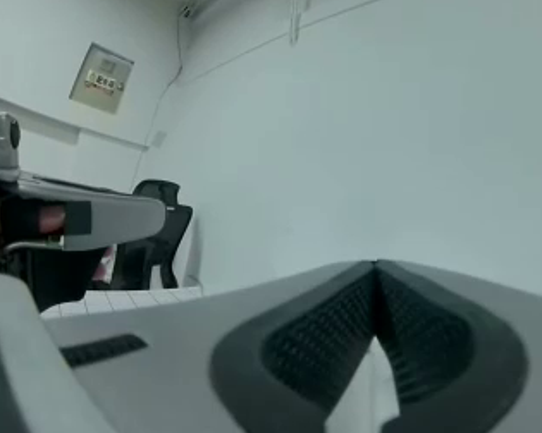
the point at (327, 33) camera depth: 3.6 ft
the point at (307, 90) camera depth: 3.9 ft
the point at (166, 60) camera depth: 8.1 ft
the point at (296, 30) camera depth: 4.2 ft
the point at (389, 103) camera depth: 2.8 ft
